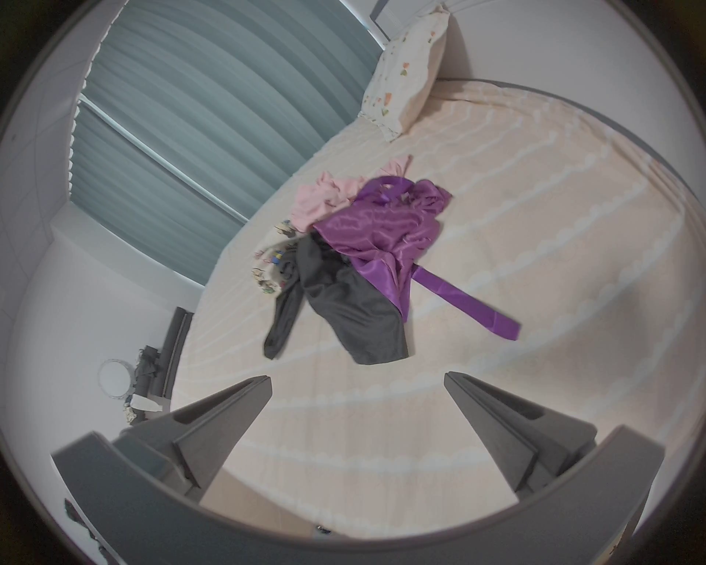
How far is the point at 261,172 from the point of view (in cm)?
137.0

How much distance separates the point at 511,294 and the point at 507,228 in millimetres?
83

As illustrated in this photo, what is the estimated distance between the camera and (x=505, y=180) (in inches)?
7.96

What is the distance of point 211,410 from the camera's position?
5.0cm

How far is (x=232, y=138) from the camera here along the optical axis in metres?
1.091

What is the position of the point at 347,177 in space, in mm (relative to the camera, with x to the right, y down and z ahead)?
(-15, -309, 515)

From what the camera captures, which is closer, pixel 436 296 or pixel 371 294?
pixel 436 296

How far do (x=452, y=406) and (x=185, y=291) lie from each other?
325.2 centimetres

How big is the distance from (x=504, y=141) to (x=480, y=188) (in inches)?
5.38

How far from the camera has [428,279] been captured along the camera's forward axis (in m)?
0.215

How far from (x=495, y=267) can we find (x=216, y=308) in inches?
41.71

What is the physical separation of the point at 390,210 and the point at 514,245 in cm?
16.1

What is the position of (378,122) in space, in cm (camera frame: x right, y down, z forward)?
(10.2, -61.0, 59.1)

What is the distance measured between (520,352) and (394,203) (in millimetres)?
235

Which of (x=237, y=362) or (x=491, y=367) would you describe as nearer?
(x=491, y=367)

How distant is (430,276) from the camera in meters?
0.216

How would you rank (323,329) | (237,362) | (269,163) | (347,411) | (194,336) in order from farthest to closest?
(269,163) > (194,336) > (237,362) > (323,329) > (347,411)

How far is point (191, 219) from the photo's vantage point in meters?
1.593

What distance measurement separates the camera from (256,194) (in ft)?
5.007

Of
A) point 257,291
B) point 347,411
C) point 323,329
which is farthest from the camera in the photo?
point 257,291

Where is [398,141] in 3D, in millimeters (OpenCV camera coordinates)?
(126, -385, 440)

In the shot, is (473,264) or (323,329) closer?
(473,264)

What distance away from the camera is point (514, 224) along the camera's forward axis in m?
0.174
